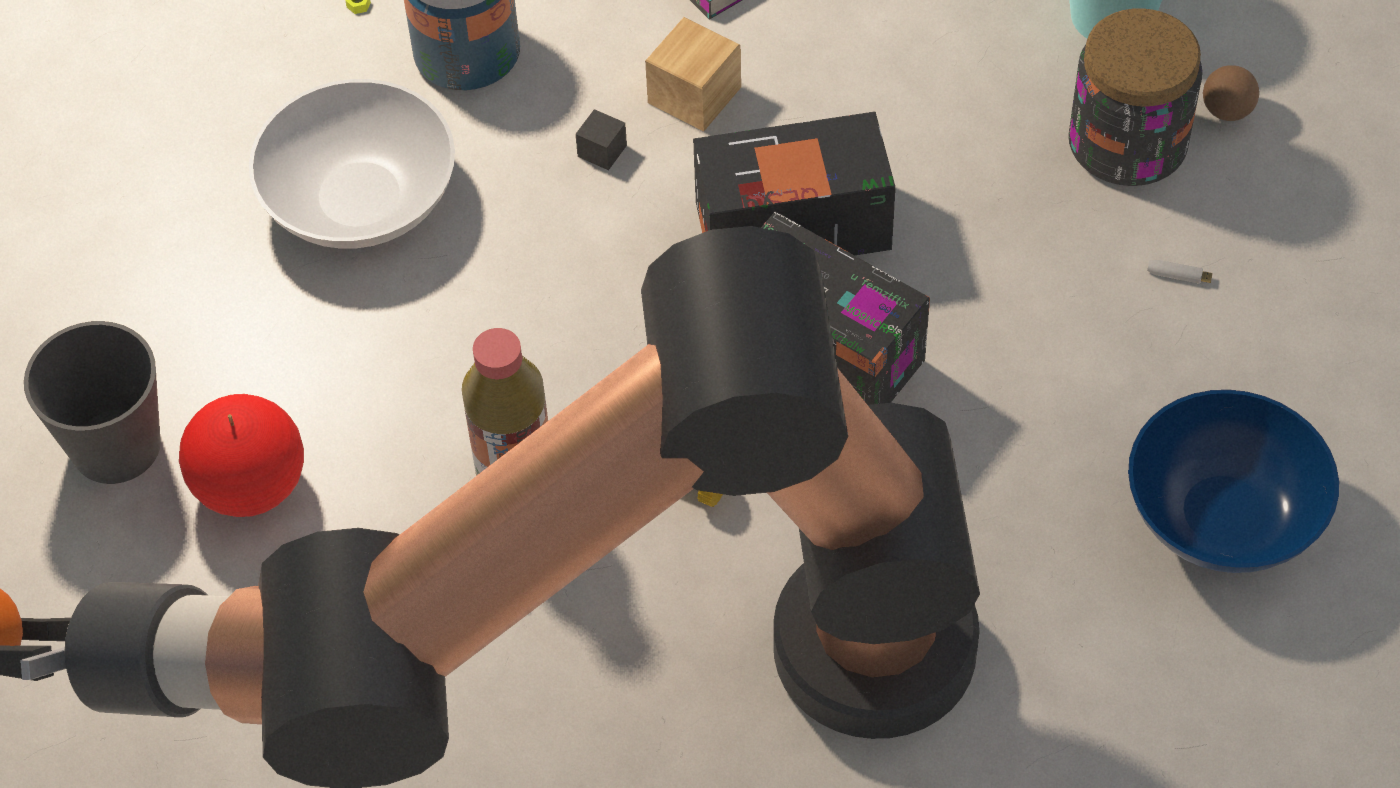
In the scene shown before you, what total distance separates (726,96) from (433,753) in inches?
26.76

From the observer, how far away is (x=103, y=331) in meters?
1.814

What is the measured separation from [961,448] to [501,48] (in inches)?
17.86

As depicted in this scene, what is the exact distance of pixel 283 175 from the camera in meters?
1.962

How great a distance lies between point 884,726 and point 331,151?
603mm

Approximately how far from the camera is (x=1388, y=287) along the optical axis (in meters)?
1.906

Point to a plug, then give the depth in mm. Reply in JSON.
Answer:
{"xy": [1179, 271], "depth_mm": 1908}

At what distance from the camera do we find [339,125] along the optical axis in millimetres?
1985

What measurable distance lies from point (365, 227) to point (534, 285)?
0.428 ft

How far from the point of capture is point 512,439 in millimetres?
1759

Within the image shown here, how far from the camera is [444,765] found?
5.651ft

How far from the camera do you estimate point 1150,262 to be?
6.279 feet

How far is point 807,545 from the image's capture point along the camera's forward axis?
63.36 inches

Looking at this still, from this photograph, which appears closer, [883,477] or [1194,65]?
[883,477]

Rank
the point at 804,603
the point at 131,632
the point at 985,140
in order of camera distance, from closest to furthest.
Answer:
1. the point at 131,632
2. the point at 804,603
3. the point at 985,140

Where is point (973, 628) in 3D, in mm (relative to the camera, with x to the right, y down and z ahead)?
(171, 146, 1727)

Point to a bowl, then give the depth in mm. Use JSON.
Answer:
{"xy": [1233, 480], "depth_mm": 1819}

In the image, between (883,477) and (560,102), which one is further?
(560,102)

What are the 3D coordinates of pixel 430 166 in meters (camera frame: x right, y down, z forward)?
(-0.191, -0.161, 1.964)
